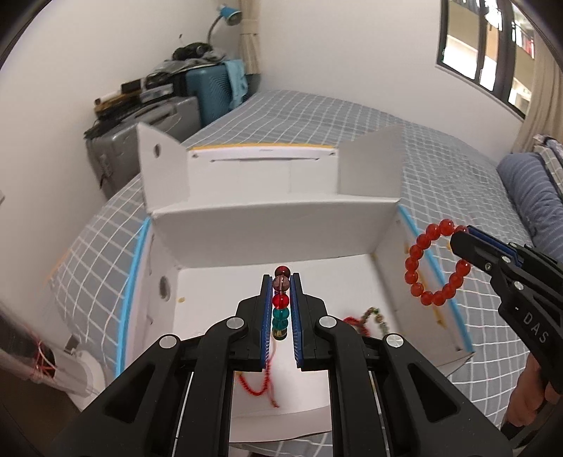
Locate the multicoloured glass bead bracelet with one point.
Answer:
[280, 299]

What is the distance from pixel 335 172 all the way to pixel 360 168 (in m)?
0.101

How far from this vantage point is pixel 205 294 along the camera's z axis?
0.289 m

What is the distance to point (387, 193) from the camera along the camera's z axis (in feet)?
0.985

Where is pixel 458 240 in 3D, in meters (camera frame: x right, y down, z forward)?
(0.129, 0.008, 0.116)

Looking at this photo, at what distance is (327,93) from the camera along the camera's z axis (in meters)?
1.011

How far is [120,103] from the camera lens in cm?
52.5

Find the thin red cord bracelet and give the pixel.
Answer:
[256, 393]

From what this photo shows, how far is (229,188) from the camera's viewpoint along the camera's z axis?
0.450 metres

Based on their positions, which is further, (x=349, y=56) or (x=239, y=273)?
(x=349, y=56)

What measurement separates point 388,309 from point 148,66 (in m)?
1.183

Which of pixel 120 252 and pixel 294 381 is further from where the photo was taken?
pixel 120 252

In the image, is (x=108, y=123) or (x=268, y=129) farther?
(x=268, y=129)

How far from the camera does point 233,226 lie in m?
0.263

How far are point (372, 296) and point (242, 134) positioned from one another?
68.0 centimetres

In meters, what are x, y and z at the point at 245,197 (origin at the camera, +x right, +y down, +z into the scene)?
(-0.073, -0.071, 0.458)

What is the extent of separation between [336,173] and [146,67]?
94.0cm

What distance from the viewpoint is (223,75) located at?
2.589 ft

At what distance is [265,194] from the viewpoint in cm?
46.2
